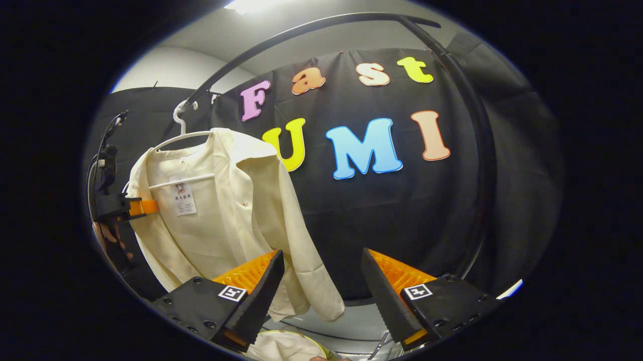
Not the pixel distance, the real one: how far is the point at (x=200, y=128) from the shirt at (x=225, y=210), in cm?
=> 126.0 cm.
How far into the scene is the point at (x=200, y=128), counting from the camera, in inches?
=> 38.9 in.
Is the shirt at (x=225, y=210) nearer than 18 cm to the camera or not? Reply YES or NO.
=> NO.
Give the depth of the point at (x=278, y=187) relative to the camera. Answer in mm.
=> 295 mm.
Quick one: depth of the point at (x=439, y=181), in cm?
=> 71.2 cm.
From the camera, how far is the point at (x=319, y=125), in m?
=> 0.886 m.
